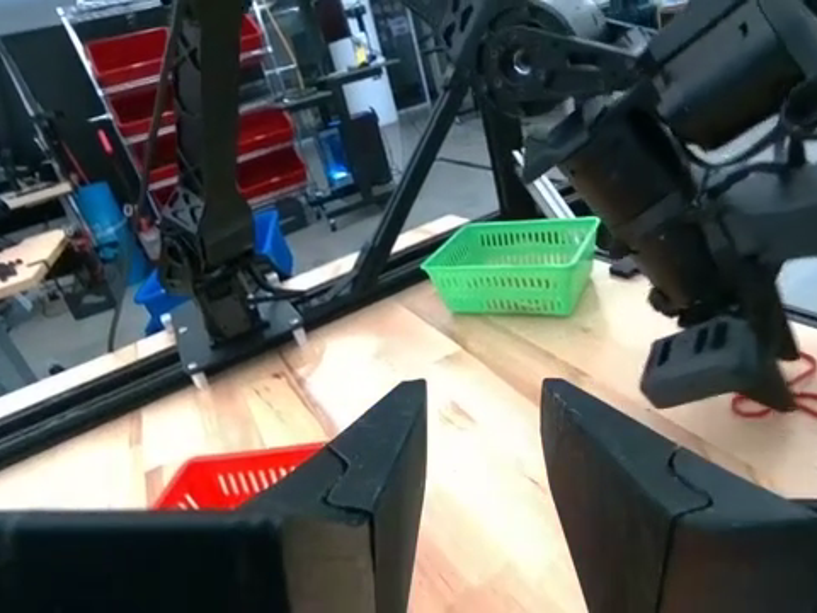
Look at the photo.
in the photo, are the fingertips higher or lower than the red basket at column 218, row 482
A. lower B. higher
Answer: B
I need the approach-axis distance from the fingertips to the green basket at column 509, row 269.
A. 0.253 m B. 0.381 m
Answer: B
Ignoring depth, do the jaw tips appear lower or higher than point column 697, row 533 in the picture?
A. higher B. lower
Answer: A
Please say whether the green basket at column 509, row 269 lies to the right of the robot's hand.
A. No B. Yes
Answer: B
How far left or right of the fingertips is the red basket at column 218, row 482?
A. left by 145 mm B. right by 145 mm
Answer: A
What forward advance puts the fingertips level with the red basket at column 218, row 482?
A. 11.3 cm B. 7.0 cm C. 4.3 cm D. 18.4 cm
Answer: D
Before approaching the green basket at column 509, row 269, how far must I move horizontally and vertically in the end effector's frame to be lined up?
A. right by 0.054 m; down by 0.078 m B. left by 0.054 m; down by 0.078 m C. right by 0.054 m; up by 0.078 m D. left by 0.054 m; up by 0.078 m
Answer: A
